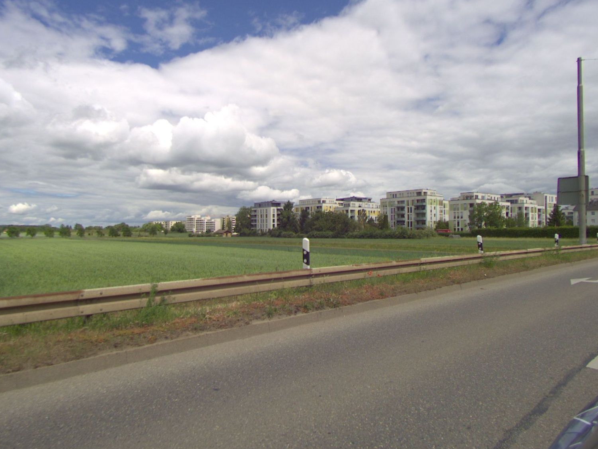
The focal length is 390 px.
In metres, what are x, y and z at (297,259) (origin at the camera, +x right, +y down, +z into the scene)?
(-0.18, 2.51, 29.95)

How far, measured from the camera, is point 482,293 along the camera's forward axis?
9.12 m

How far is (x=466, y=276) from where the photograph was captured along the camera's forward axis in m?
10.1

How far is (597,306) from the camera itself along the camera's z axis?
313 inches

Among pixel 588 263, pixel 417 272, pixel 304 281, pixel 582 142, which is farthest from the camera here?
pixel 582 142

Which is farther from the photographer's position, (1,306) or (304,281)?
(1,306)

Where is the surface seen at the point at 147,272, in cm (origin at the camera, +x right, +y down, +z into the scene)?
(-755, 230, 1906)

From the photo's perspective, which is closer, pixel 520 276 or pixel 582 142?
pixel 520 276

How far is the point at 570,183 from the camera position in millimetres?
23139

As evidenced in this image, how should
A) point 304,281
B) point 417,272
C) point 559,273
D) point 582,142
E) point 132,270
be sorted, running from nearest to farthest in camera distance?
point 304,281 < point 417,272 < point 559,273 < point 132,270 < point 582,142

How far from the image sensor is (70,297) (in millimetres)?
11154

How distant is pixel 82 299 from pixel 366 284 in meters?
8.41

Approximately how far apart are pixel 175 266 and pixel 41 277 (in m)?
6.55

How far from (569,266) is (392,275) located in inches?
392

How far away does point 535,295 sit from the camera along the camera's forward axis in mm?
9202

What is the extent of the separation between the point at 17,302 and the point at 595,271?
17.8m

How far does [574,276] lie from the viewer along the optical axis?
495 inches

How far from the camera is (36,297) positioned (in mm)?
10598

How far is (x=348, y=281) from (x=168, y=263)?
18226 mm

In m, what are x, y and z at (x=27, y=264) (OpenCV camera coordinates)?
(-18.47, 2.60, 25.55)

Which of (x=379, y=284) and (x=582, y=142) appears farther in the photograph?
(x=582, y=142)

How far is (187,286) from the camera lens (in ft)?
45.5

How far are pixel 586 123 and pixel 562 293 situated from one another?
1736 cm
